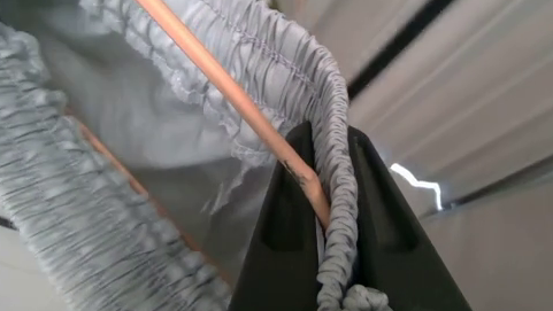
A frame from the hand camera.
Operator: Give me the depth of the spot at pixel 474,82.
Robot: In camera coordinates, the spot at pixel 474,82 has a depth of 120.2 centimeters.
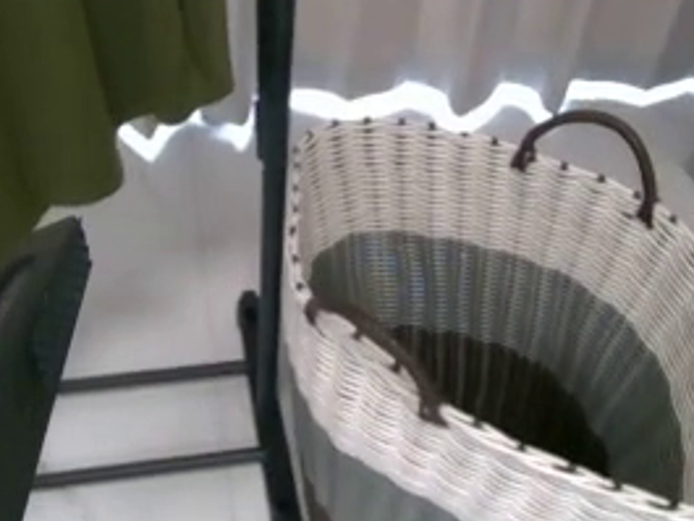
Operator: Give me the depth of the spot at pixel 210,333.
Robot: In camera coordinates, the spot at pixel 210,333 has a depth of 125.5 centimeters.
